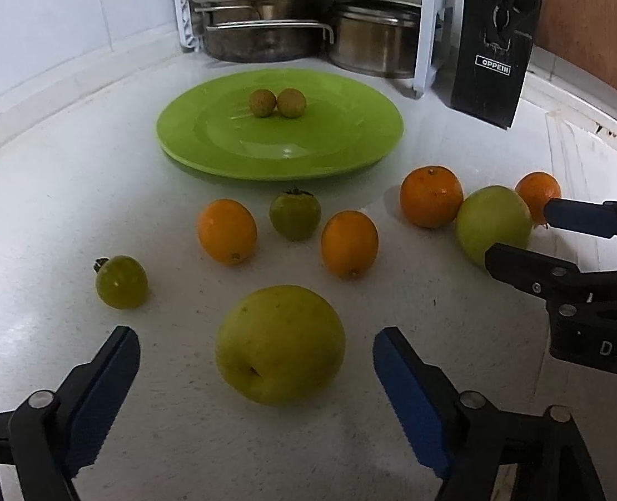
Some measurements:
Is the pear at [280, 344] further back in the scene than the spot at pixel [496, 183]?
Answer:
no
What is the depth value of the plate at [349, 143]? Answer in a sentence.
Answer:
It's about 269 mm away.
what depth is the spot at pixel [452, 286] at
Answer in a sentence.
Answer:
It's 186 mm away.
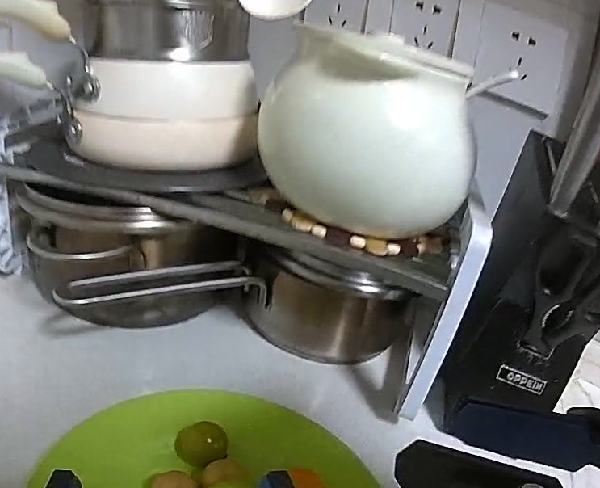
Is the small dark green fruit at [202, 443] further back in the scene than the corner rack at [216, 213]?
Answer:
no
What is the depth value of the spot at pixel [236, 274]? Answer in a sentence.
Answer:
It's about 403 mm away.
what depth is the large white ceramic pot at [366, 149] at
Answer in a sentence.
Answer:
It's 291 mm away.
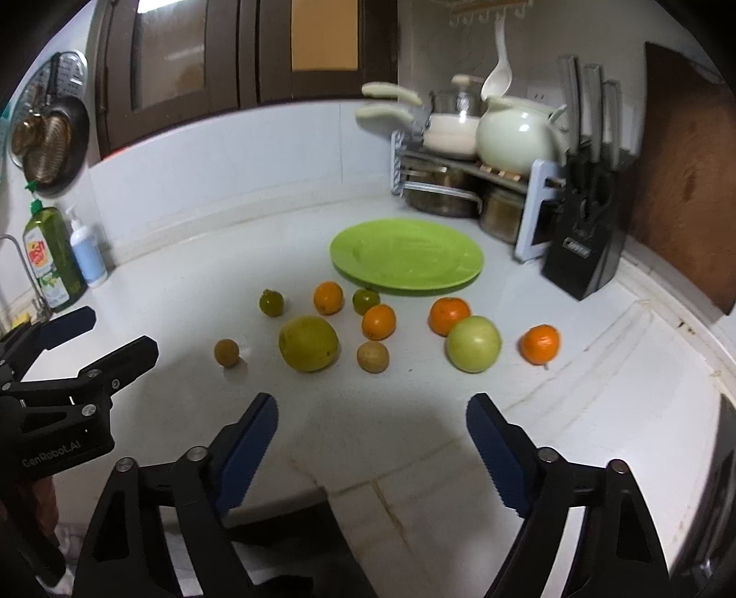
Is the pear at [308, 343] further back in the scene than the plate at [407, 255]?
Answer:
no
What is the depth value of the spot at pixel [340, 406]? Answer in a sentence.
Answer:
It's about 218 mm away.
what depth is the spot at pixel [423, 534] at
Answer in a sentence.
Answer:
It's 138 mm away.
